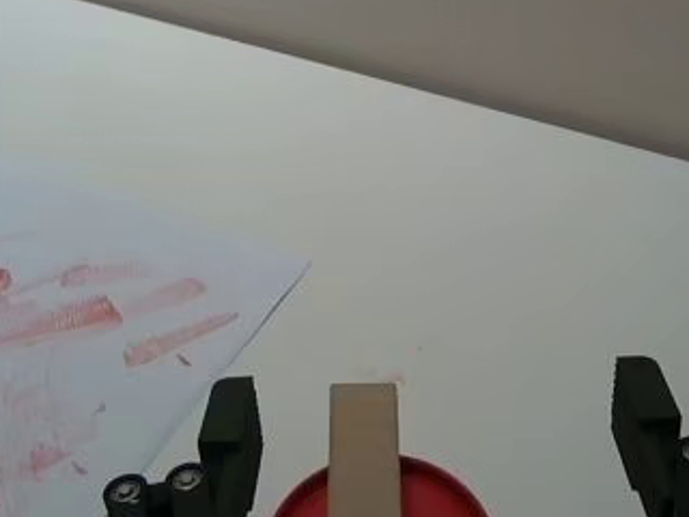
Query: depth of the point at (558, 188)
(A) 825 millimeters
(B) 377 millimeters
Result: B
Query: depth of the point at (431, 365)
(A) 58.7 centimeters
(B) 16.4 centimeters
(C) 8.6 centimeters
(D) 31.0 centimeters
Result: D
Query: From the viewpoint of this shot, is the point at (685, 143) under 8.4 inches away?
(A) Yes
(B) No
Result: B
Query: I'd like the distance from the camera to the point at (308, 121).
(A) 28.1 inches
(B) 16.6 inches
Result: B
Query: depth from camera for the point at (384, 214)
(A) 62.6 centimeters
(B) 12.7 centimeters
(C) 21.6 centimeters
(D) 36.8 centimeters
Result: D
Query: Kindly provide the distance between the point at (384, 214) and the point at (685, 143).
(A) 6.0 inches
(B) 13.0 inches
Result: A
